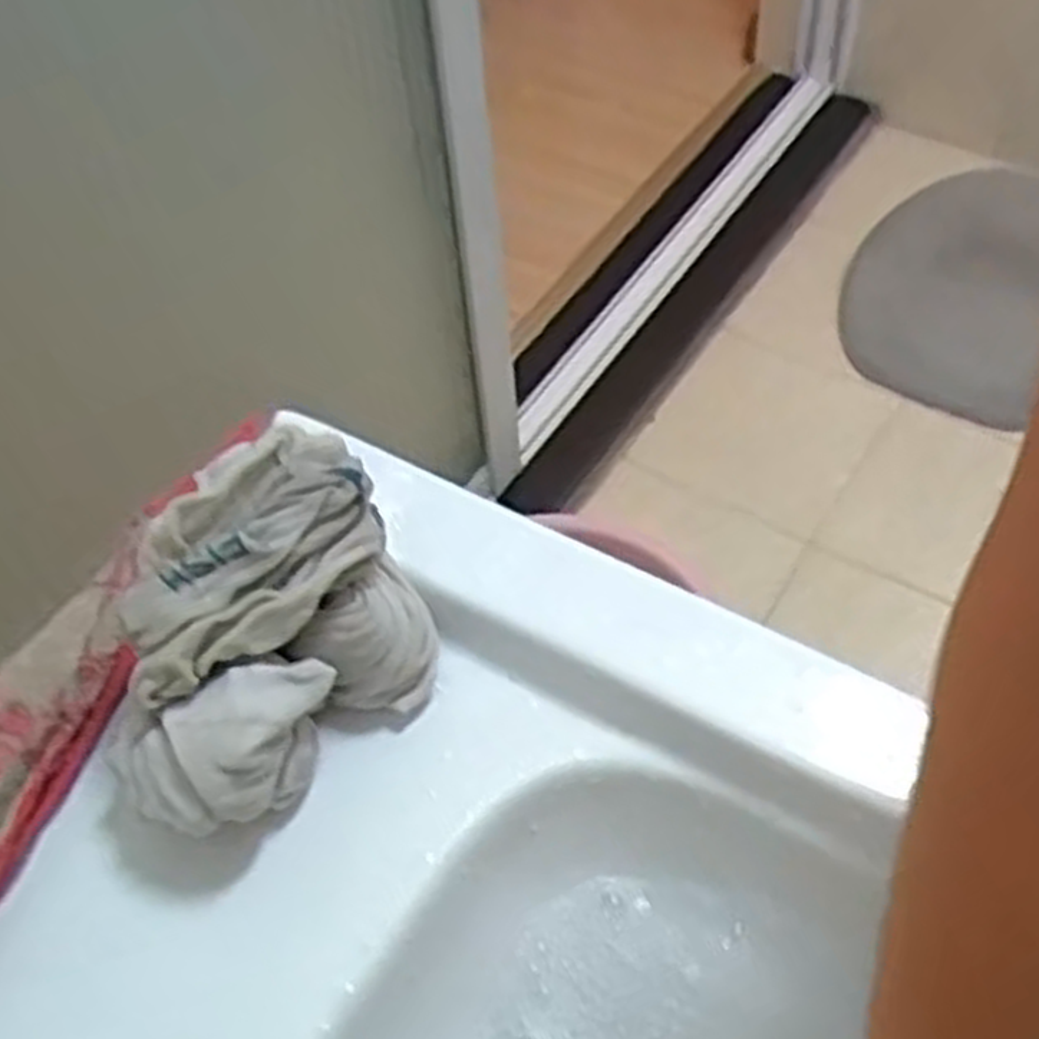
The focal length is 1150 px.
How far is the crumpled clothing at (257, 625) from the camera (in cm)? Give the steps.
Edges: (277, 416), (274, 818)
Physical span ≈ 15.3 cm
Span in pixels = √((277 - 274)² + (818 - 416)²) = 402 px
Depth = focal length · physical span / span in pixels = 1150 · 15.3 / 402 = 43.8 cm
